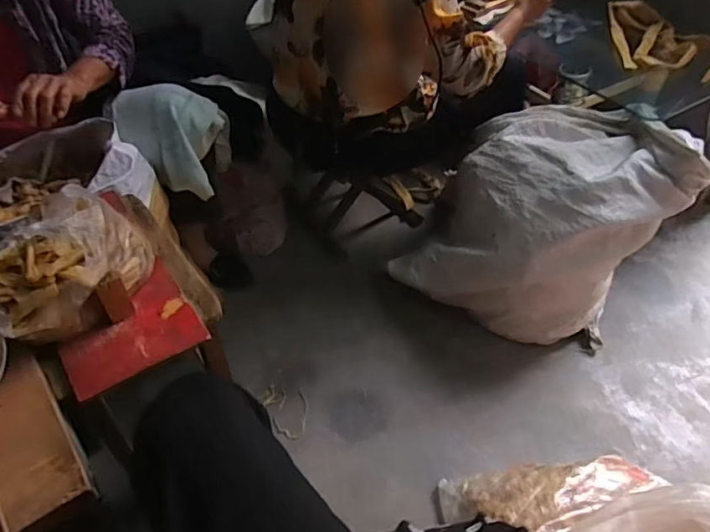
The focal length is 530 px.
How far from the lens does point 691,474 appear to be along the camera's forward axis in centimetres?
102.1

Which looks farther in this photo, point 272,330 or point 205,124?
point 272,330

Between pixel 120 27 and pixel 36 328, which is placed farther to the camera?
pixel 120 27

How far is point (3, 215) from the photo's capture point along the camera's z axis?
0.914m

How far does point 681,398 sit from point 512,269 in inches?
19.27

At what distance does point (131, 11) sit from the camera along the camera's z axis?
4.682 ft

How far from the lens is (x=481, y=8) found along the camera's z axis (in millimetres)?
1366

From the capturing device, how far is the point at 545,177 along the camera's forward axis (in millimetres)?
1025

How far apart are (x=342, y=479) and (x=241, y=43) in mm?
1199

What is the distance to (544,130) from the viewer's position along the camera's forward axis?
3.627ft

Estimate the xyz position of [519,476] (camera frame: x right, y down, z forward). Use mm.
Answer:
(299, 382, 952)

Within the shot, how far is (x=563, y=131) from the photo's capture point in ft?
3.652

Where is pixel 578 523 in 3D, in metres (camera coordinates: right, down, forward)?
(0.355, 0.408, 0.831)

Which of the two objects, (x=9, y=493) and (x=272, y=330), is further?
(x=272, y=330)

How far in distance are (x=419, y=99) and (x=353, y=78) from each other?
173mm

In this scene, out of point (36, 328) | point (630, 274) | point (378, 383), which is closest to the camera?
point (36, 328)

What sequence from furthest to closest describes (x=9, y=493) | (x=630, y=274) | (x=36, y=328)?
(x=630, y=274), (x=36, y=328), (x=9, y=493)

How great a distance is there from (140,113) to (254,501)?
847 mm

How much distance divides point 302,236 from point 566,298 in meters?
0.712

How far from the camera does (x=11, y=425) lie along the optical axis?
611 millimetres

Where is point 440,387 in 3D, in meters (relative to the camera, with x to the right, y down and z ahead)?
(0.188, 0.266, 1.149)

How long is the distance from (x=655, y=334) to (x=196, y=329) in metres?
1.092

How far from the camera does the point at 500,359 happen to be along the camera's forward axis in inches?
47.09
